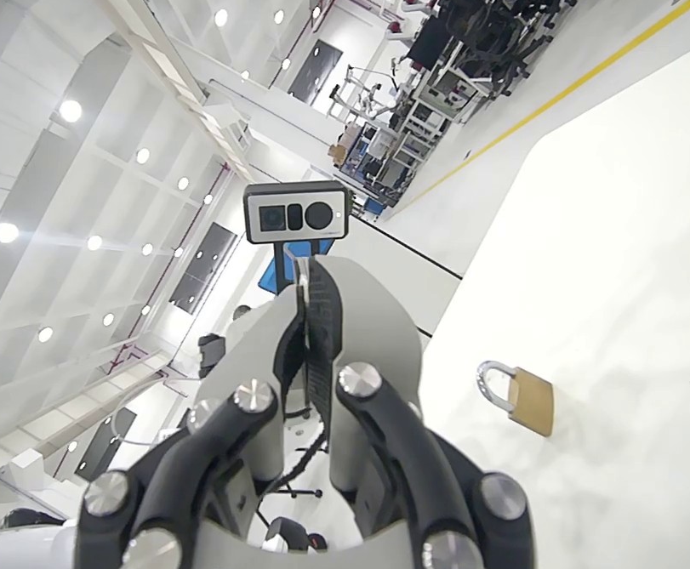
Length of the straight line joining the padlock seen at (528, 401) and the table seen at (678, 196)? Answer in a sentence.
=> The distance from the padlock seen at (528, 401) to the table seen at (678, 196) is 0.6 feet.
Where along the depth axis is the padlock seen at (528, 401), counting from the camera? Answer in a sentence.
=> The camera depth at the padlock seen at (528, 401) is 1.1 feet.
How far back from the lens is the table seen at (678, 196)? Answer in a sentence.
=> The camera depth at the table seen at (678, 196) is 1.0 feet.
need distance the surface at (206, 24) to the surface at (567, 332)
Answer in a sentence.
=> The direct distance between the surface at (206, 24) and the surface at (567, 332) works out to 18.0 feet.
depth check: the surface at (190, 247) vs the surface at (138, 23), which is farther
Answer in a sentence.
=> Seen from the camera, of the surface at (190, 247) and the surface at (138, 23) the further one is the surface at (190, 247).
which one closer to camera, the surface at (470, 172) or the surface at (567, 332)? Answer in a sentence.
=> The surface at (470, 172) and the surface at (567, 332) differ in depth, and the closer of them is the surface at (567, 332).
